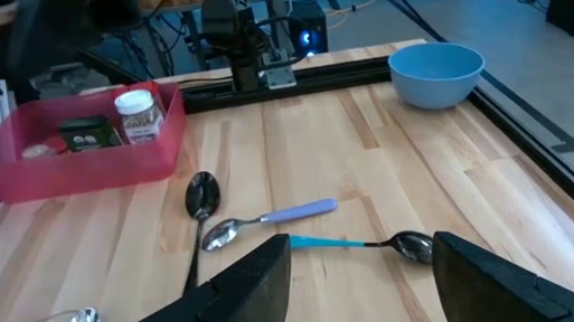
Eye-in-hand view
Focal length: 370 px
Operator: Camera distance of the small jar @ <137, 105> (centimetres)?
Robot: 46.6 cm, roughly.
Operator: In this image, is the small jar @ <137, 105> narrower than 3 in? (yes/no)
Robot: yes
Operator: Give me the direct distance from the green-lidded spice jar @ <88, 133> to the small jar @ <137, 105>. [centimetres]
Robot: My estimate is 8.5 cm.
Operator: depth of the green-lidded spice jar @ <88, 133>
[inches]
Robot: It's about 19.1 in away.
